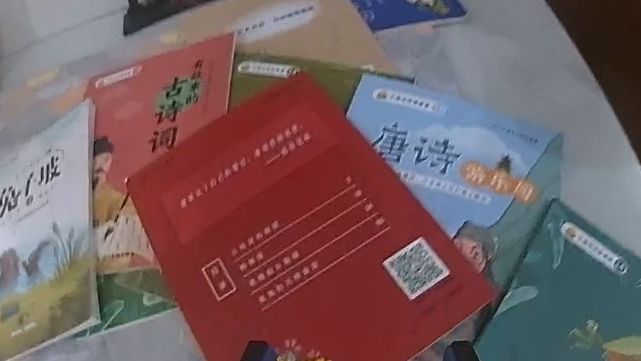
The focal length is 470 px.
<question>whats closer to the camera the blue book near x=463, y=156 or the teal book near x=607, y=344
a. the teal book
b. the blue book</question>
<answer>a</answer>
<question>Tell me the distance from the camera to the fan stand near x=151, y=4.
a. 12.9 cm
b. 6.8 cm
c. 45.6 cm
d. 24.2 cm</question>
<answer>c</answer>
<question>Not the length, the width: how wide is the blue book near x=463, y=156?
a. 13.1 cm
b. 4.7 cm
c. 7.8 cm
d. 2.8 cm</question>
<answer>a</answer>
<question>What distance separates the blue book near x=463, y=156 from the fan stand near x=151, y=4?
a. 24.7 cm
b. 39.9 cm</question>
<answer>b</answer>
